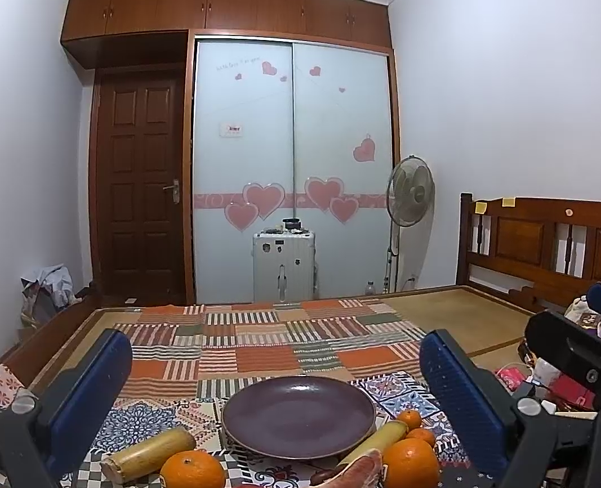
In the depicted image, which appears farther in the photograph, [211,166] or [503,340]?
[211,166]

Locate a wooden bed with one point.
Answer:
(580, 253)

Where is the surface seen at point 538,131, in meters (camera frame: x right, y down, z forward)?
(1.098, -0.499, 1.250)

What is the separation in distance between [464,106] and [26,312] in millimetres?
2808

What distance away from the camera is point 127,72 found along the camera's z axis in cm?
251.2

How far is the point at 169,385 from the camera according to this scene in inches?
32.20

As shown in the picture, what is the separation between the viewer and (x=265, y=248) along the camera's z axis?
2014mm

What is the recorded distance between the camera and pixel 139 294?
2758 mm

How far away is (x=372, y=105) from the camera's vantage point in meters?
2.44

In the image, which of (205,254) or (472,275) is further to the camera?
(205,254)

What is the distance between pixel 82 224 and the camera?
2562 millimetres

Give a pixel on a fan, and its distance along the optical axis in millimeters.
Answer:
(410, 196), 2009 millimeters

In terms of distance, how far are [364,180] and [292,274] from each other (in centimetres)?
93.9

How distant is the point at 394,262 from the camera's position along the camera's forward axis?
7.628 ft

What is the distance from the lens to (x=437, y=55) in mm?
1903

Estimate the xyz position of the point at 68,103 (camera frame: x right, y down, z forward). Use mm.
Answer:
(-1844, -1129, 2156)

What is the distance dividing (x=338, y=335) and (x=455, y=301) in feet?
2.34

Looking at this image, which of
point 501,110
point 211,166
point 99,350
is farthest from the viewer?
point 211,166

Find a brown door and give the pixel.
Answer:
(141, 191)

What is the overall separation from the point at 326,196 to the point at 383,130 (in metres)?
0.69

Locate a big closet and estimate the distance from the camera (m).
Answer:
(292, 163), 2.356 m
